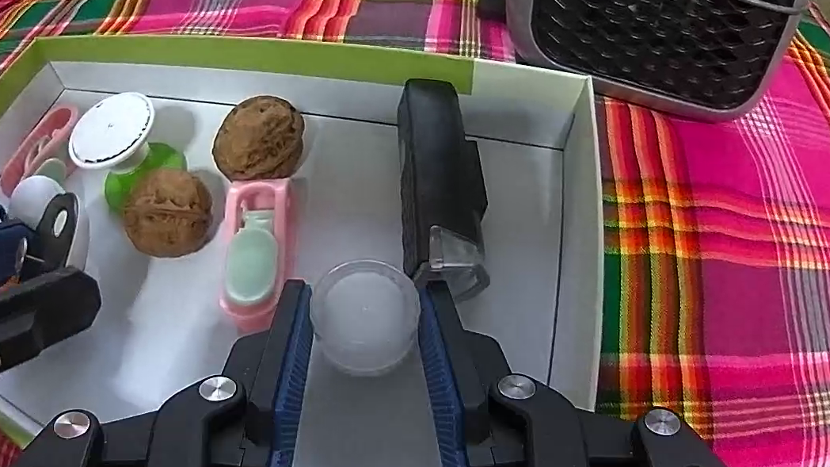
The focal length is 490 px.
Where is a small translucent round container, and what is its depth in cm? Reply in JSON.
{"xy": [365, 308], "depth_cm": 11.5}
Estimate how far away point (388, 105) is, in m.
0.171
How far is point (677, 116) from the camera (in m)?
0.170
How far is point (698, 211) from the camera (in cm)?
14.1
